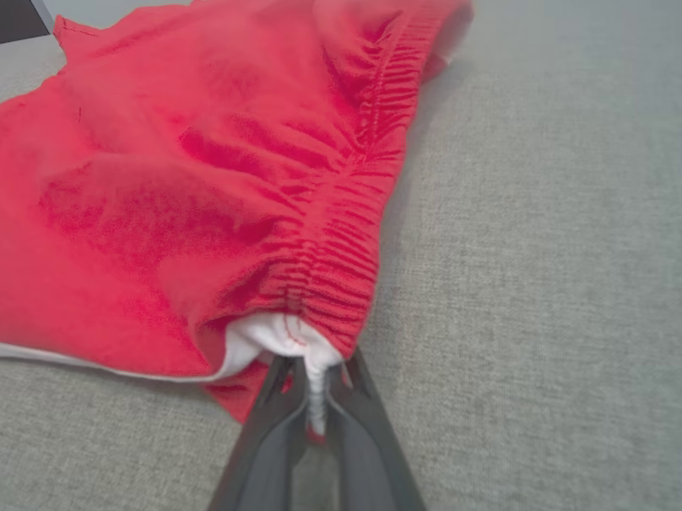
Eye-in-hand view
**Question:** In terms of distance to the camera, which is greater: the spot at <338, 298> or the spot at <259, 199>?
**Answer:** I think the spot at <259, 199>.

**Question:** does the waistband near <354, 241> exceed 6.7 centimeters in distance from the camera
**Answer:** Yes

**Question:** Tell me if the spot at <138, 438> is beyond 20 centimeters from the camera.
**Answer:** No

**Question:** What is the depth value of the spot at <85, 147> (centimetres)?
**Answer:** Roughly 17.2 centimeters from the viewpoint.

